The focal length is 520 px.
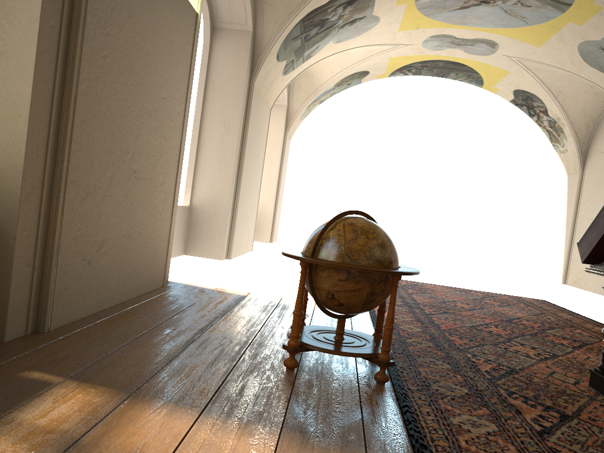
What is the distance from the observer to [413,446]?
3263 millimetres

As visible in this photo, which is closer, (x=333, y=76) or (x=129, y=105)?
(x=129, y=105)

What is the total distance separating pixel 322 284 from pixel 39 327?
2519 millimetres

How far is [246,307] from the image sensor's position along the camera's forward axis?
22.9 ft

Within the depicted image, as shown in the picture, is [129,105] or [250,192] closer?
[129,105]

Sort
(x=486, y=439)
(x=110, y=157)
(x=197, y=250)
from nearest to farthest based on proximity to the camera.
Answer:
1. (x=486, y=439)
2. (x=110, y=157)
3. (x=197, y=250)

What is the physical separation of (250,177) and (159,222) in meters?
6.69

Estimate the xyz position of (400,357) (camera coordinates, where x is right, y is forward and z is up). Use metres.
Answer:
(1.01, 5.35, -1.23)

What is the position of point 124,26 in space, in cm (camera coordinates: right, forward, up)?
(-180, 531, 213)

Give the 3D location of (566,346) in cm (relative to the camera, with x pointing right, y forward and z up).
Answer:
(363, 717, -150)

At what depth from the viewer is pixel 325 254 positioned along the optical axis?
447 cm

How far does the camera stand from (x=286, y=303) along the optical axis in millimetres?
7689

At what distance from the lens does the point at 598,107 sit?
18.1m

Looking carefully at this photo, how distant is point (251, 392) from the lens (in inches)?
151

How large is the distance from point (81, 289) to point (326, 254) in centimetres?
252

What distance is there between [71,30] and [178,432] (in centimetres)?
347

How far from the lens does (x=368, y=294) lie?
4.47m

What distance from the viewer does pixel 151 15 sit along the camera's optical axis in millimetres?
5945

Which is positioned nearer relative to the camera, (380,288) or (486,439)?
(486,439)

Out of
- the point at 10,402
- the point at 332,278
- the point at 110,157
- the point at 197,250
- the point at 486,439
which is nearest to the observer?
the point at 10,402

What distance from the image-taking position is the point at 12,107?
4.11 meters

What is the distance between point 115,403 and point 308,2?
10299mm

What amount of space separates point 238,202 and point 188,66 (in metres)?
5.21
